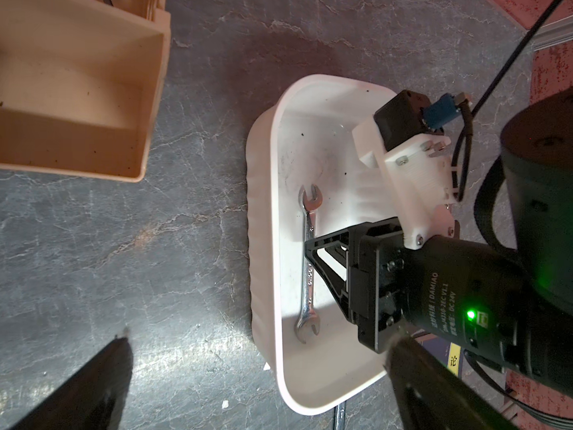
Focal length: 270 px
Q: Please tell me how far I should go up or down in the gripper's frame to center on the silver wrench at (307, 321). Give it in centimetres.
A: Down: 14.7 centimetres.
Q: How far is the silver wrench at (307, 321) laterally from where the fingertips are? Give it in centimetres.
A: Right: 4.9 centimetres.
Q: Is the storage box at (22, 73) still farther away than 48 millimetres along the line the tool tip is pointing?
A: Yep.
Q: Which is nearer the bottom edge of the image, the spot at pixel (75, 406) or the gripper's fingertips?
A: The spot at pixel (75, 406).
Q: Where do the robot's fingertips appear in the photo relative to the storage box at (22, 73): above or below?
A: Below.
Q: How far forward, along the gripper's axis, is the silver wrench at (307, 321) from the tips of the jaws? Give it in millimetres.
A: 134 millimetres.
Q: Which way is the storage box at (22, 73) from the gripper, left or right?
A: Left.
